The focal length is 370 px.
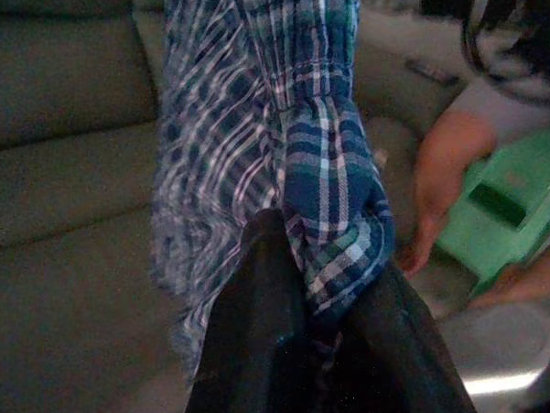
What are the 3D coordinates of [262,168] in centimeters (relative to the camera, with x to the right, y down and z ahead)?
(-0.4, -1.2, 11.1)

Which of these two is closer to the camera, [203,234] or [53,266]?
[203,234]

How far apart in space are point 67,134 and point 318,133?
952 millimetres

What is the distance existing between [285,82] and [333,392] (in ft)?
0.213

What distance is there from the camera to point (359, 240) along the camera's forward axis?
0.064 meters

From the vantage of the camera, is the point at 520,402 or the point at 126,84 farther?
the point at 126,84

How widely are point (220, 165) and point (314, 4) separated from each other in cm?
7.0

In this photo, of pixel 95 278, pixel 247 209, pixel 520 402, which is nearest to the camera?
pixel 247 209

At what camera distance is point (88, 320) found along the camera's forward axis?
52.7 cm

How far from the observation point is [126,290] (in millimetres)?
563

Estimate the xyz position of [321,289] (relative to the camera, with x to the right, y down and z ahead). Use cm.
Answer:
(0.8, 1.4, 6.2)

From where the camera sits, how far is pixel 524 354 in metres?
0.288

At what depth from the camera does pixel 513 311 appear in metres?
0.316

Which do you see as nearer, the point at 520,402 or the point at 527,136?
the point at 520,402

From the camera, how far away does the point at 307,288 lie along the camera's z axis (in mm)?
63

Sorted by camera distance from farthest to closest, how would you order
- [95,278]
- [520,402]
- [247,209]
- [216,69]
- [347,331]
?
[95,278] > [520,402] > [216,69] > [247,209] > [347,331]

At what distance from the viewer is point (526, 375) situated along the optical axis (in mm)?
283

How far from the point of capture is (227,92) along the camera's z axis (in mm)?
140

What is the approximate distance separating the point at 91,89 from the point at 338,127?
0.956 m

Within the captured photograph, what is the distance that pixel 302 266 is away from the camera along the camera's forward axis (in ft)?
0.213

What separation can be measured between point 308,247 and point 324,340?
1.6cm

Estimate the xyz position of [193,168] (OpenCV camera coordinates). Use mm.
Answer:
(-35, -16, 159)

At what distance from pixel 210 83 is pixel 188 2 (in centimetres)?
4.6
